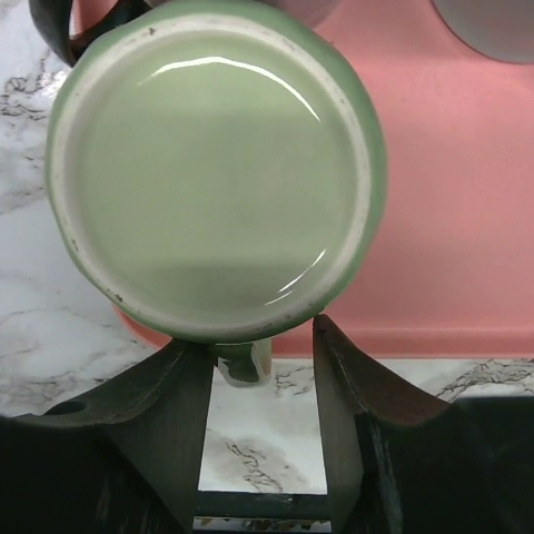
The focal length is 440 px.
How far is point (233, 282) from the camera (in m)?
0.10
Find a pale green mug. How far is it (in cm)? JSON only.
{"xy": [211, 167], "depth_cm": 9.5}
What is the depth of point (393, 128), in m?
0.18
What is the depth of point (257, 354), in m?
0.12
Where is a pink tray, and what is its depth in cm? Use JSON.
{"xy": [501, 223], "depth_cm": 18.6}
